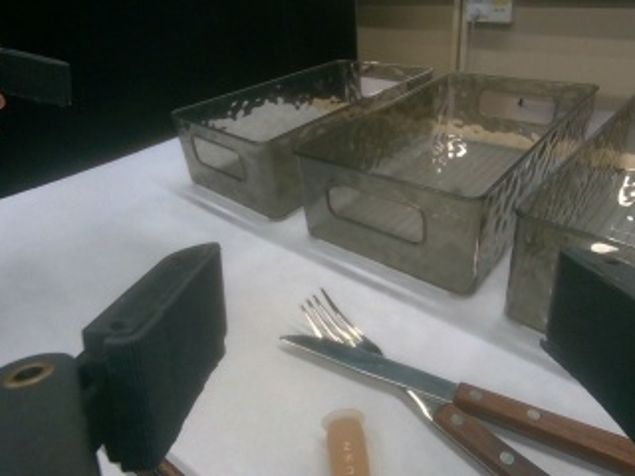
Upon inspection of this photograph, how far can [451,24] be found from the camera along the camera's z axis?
136.2 cm

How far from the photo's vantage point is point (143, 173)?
517 millimetres

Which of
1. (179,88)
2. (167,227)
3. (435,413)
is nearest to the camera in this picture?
(435,413)

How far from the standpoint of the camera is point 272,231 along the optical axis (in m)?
0.383

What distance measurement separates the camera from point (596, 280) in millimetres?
76

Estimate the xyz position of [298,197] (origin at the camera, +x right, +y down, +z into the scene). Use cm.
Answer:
(-1.6, -3.8, 40.1)

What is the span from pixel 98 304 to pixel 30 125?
488mm

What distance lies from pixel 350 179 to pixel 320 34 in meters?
0.856

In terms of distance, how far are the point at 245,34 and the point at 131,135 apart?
308 mm

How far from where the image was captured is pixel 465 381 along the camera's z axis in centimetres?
22.9

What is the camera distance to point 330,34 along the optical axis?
1053 mm

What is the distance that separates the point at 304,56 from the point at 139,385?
41.49 inches

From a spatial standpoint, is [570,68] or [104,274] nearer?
[104,274]

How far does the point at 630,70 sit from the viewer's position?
3.745 ft

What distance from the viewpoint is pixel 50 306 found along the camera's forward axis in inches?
13.04

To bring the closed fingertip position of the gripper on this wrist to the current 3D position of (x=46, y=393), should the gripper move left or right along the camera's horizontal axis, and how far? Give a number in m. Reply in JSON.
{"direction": "left", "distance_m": 0.051}

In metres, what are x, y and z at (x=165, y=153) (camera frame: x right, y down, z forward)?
(-0.192, -0.108, 0.565)

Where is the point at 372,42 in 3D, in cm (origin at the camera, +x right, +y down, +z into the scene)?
(20.4, -72.2, 157.7)

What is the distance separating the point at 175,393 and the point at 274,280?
251mm

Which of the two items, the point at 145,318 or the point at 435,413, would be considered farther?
the point at 435,413

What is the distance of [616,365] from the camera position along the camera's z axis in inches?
2.89

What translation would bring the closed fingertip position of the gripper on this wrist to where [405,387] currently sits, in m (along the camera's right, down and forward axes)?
(0.030, 0.073, 0.114)

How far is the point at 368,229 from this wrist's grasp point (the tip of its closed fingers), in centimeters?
20.1

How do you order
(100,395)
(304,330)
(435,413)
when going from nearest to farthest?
1. (100,395)
2. (435,413)
3. (304,330)

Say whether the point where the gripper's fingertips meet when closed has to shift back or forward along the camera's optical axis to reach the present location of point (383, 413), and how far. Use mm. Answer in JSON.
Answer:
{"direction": "forward", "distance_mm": 109}

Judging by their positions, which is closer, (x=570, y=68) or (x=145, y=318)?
(x=145, y=318)

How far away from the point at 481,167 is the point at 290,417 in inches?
12.70
